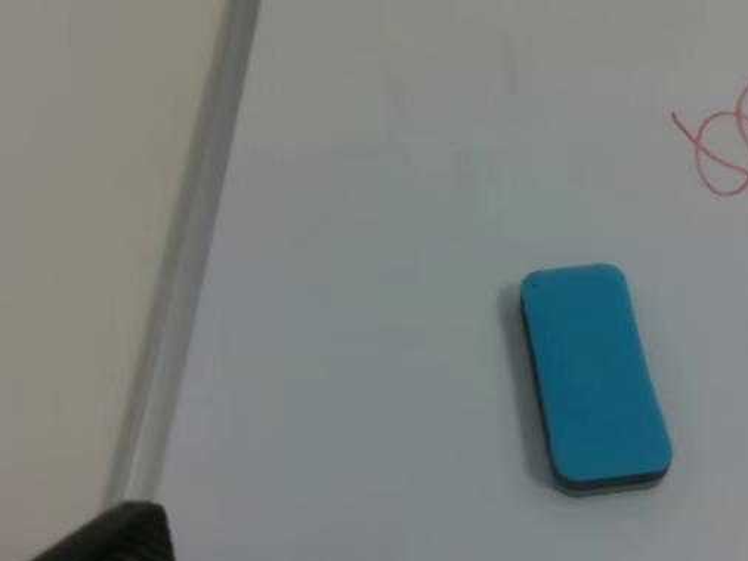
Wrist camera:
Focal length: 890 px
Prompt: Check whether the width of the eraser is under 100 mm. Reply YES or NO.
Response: YES

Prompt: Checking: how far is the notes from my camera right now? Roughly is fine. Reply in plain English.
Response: 460 mm or so.

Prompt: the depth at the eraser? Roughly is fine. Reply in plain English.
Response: Looks like 382 mm.

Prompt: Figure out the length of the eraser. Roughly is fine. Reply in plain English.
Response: I'd say 105 mm.

